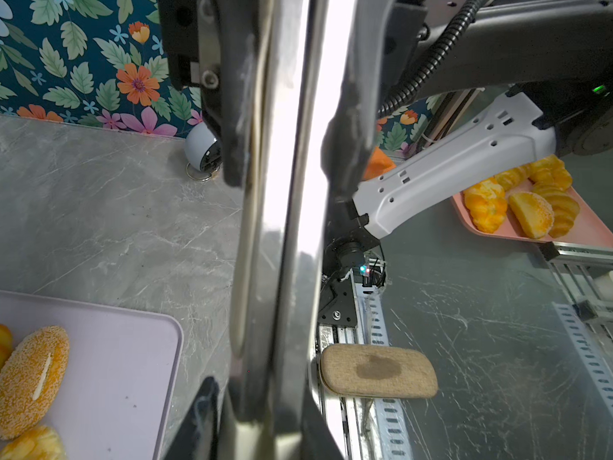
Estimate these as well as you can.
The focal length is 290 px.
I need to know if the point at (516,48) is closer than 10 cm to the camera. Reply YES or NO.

NO.

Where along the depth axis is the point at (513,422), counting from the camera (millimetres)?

485 mm or so.

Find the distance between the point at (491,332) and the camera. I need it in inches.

Depth: 22.1 in.

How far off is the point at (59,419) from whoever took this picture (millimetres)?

Close to 302 mm.

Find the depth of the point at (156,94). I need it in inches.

22.3 in, roughly.

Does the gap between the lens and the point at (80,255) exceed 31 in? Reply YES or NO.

NO.

